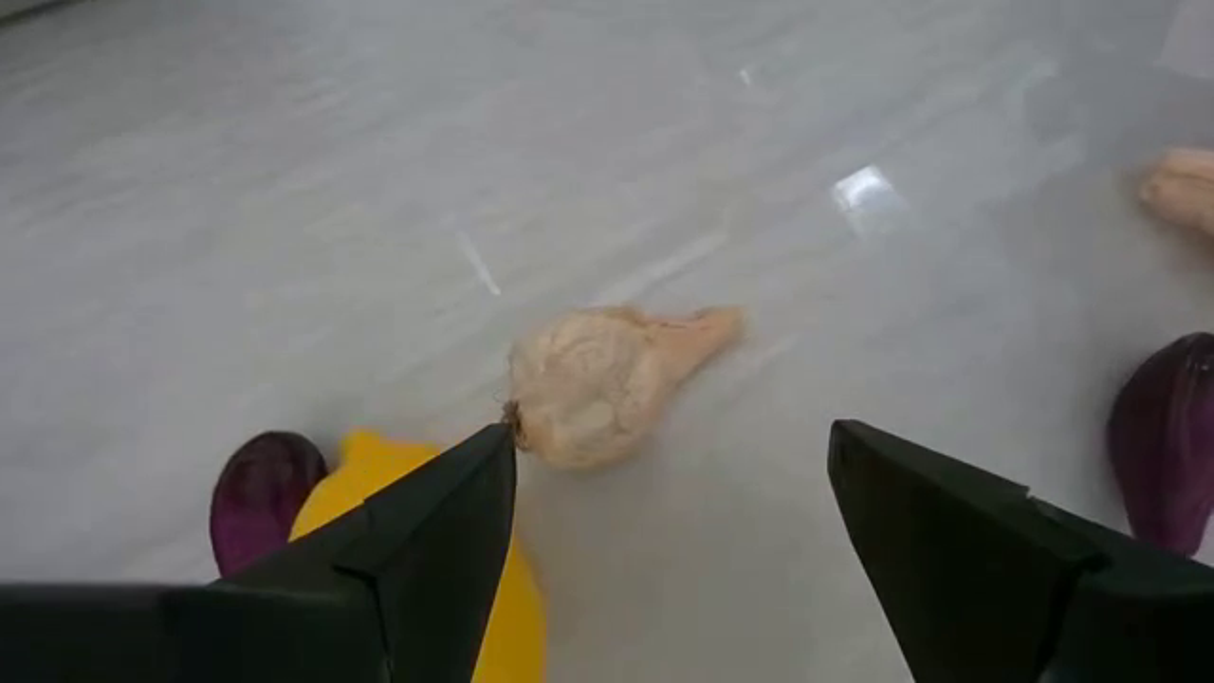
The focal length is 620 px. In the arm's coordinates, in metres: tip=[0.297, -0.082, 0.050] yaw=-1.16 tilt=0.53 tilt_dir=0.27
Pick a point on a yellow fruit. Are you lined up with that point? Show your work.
Yellow fruit: pixel (509, 623)
Spot straight below the gripper: (630, 455)
Error right in the image: about -0.030 m
Error up in the image: about -0.037 m
Image right, in the arm's axes = (cos(yaw), sin(yaw)) = (cos(-1.16), sin(-1.16)) = (0.399, -0.917)
Image up, in the arm's axes = (-sin(yaw), cos(yaw)) = (0.917, 0.399)
Move = error right * image right + error up * image up = -0.030 * (0.399, -0.917) + (-0.037) * (0.917, 0.399) = (-0.046, 0.013) m
New position = tip + move = (0.297, -0.082) + (-0.046, 0.013) = (0.251, -0.069) m
Length of the move = sqrt((-0.046)^2 + 0.013^2) = 0.048 m
Lined up (within 0.02 m)? 0.048 >= 0.02, so no
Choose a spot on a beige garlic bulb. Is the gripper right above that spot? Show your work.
Beige garlic bulb: pixel (604, 382)
Spot straight below the gripper: (630, 455)
Error right in the image: about -0.009 m
Error up in the image: about 0.017 m
Image right, in the arm's axes = (cos(yaw), sin(yaw)) = (cos(-1.16), sin(-1.16)) = (0.399, -0.917)
Image up, in the arm's axes = (-sin(yaw), cos(yaw)) = (0.917, 0.399)
Move = error right * image right + error up * image up = -0.009 * (0.399, -0.917) + 0.017 * (0.917, 0.399) = (0.012, 0.015) m
New position = tip + move = (0.297, -0.082) + (0.012, 0.015) = (0.309, -0.067) m
Length of the move = sqrt(0.012^2 + 0.015^2) = 0.019 m
Lined up (within 0.02 m)? 0.019 < 0.02, so yes
